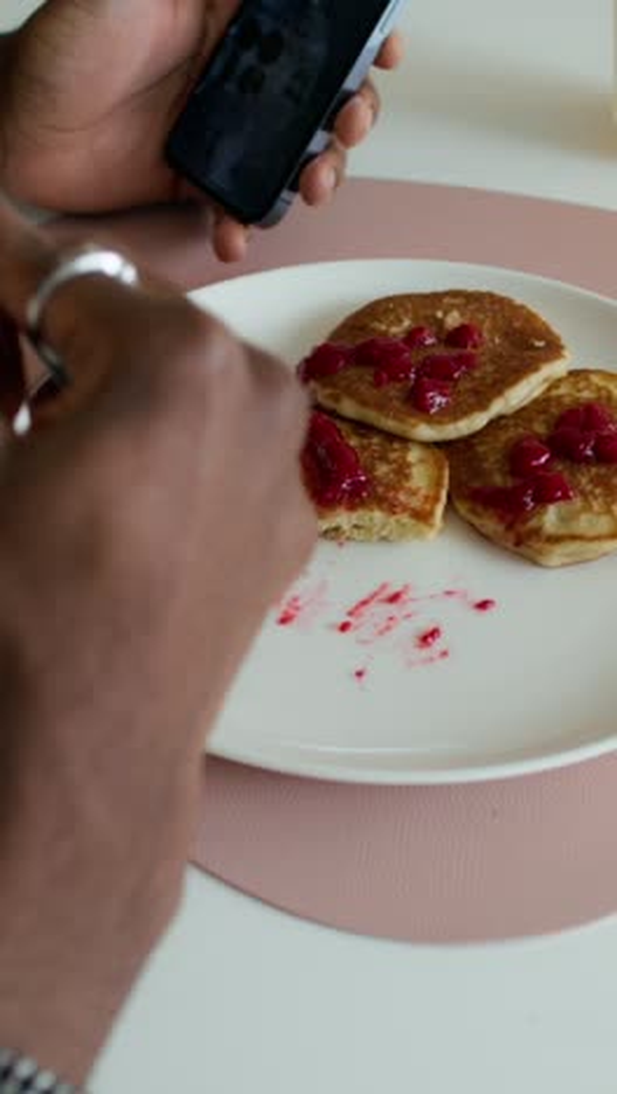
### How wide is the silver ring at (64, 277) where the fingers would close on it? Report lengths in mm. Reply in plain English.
The silver ring at (64, 277) has a width of 19mm.

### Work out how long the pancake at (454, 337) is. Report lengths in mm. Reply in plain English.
In real life, the pancake at (454, 337) is about 82mm long.

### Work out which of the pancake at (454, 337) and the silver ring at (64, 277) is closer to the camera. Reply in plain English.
Measured from the camera, the closer of the pancake at (454, 337) and the silver ring at (64, 277) is the silver ring.

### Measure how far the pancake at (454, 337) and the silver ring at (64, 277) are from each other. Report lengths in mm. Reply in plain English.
The direct distance between the pancake at (454, 337) and the silver ring at (64, 277) works out to 245mm.

